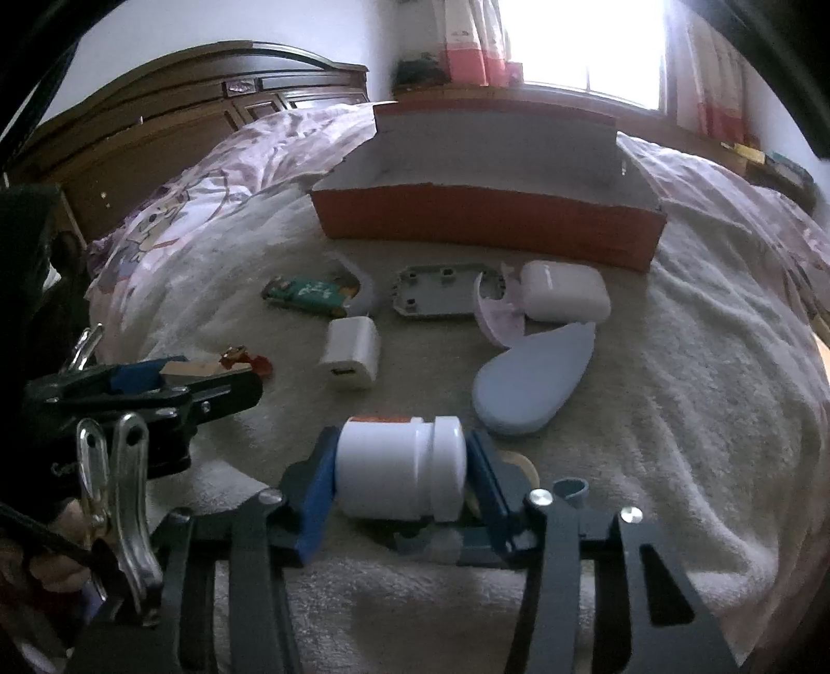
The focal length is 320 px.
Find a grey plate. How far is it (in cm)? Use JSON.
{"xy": [440, 290], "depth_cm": 19.5}
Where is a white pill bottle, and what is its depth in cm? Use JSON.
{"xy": [400, 469], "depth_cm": 9.6}
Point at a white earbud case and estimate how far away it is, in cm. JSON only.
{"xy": [565, 290], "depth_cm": 15.9}
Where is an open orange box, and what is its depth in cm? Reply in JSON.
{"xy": [488, 223], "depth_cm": 19.6}
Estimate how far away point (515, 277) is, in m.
0.196
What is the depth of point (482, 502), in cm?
8.4
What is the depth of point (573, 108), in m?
0.208
